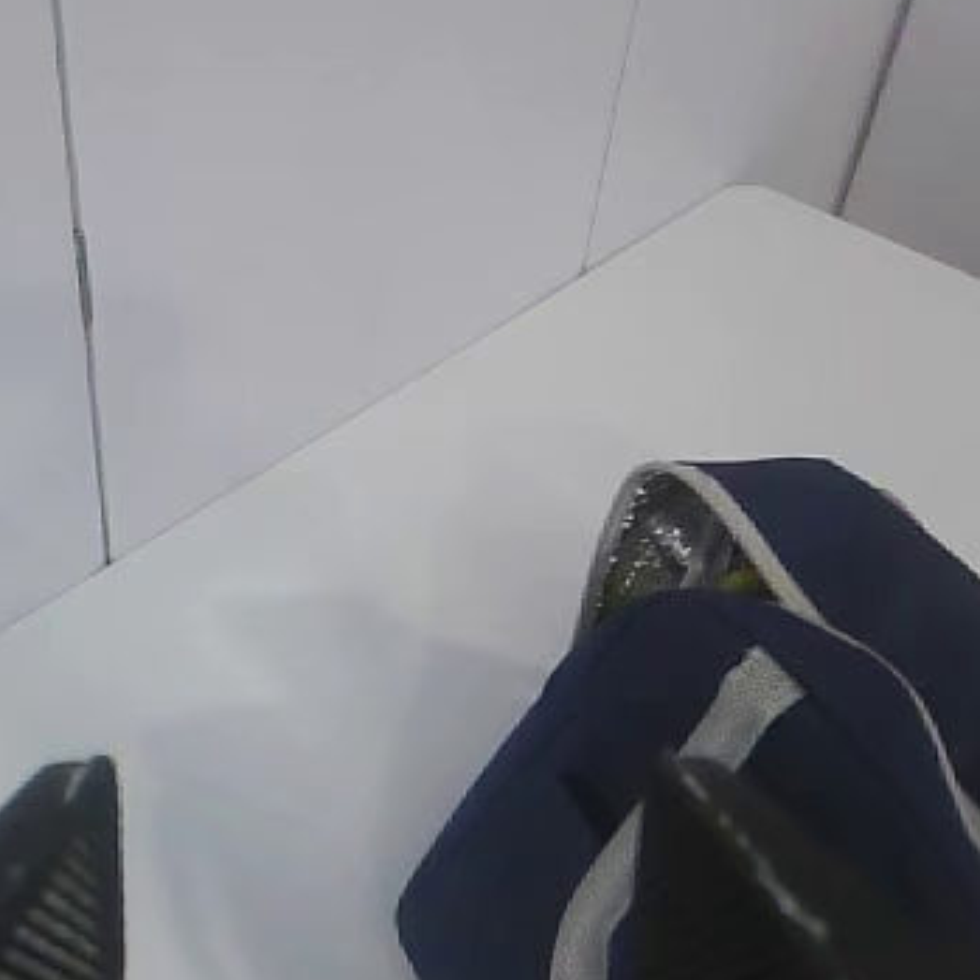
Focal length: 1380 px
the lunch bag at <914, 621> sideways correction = 16 centimeters right
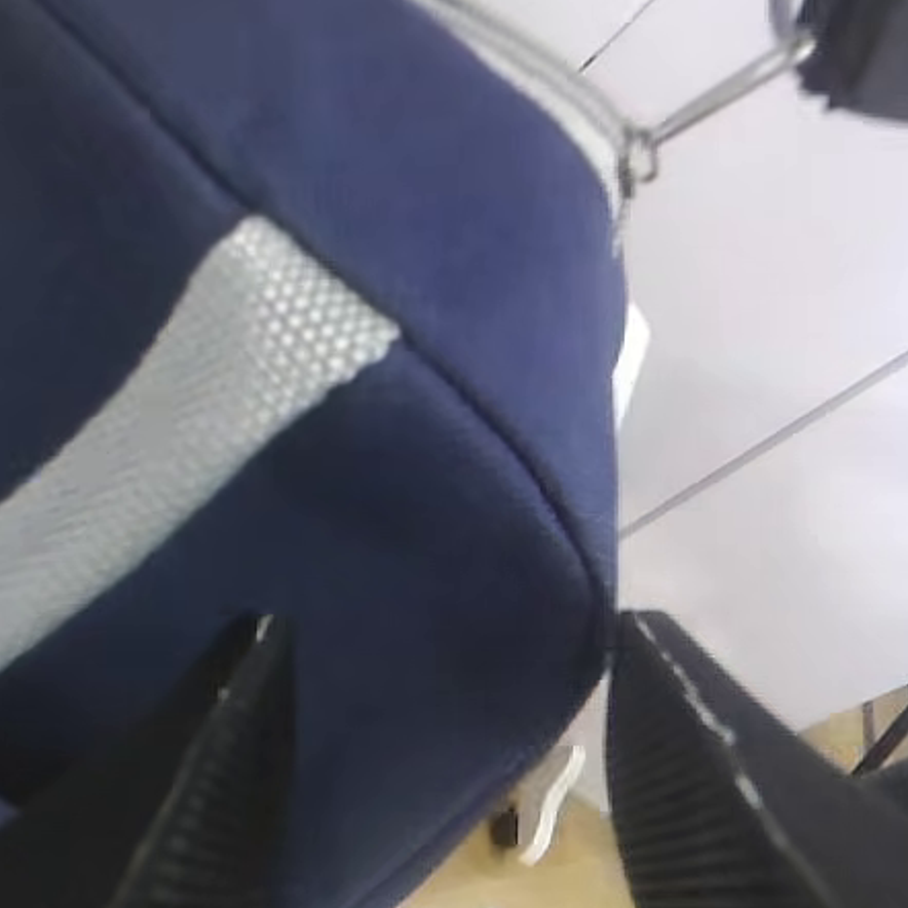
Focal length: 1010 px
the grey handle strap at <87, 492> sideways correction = 4 centimeters left
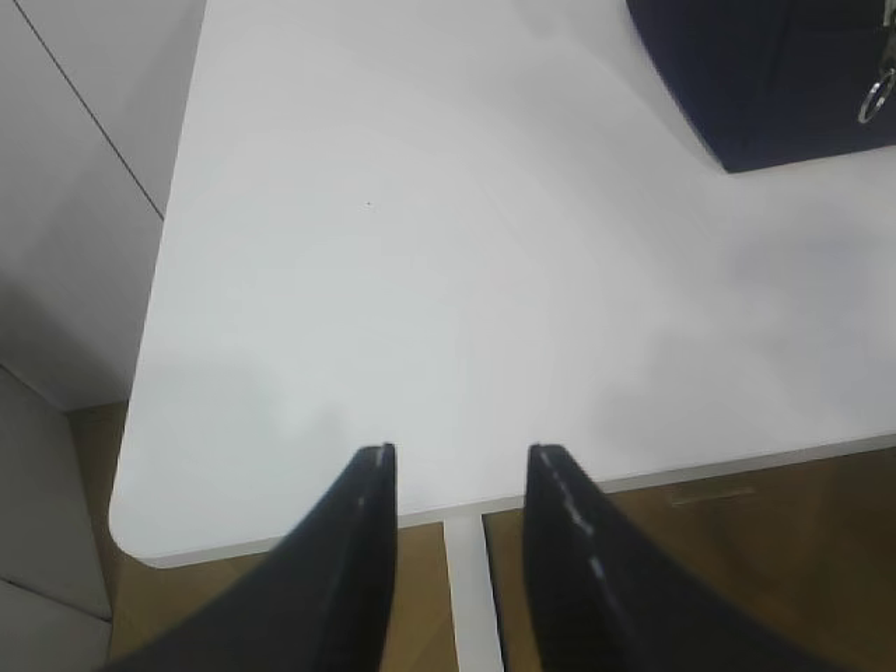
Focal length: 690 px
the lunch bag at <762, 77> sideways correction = 16 centimeters right
